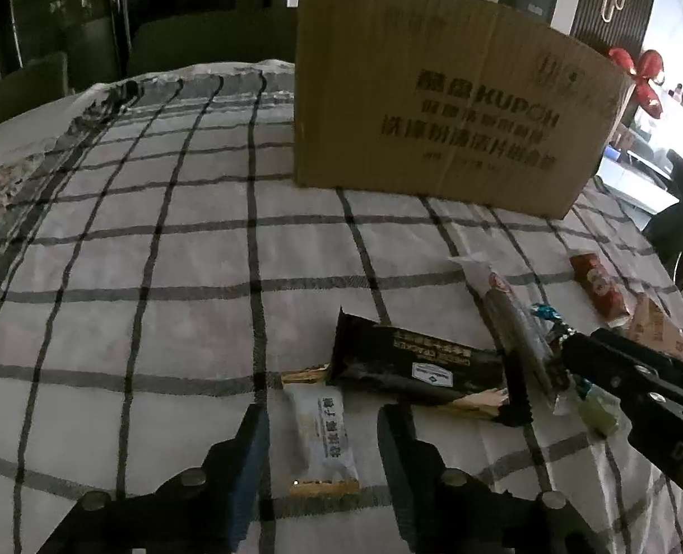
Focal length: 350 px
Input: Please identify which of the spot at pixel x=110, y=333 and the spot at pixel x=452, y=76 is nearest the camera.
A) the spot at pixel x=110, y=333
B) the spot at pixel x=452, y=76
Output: A) the spot at pixel x=110, y=333
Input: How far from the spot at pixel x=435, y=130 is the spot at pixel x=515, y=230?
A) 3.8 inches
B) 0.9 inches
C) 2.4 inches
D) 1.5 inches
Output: A) 3.8 inches
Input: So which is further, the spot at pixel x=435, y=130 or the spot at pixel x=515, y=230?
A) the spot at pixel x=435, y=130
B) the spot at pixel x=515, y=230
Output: B) the spot at pixel x=515, y=230
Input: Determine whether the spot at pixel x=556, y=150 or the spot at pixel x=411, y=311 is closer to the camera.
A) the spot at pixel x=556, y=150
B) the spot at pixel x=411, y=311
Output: B) the spot at pixel x=411, y=311
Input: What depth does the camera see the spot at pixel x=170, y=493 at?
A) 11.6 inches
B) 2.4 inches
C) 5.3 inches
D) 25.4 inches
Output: B) 2.4 inches
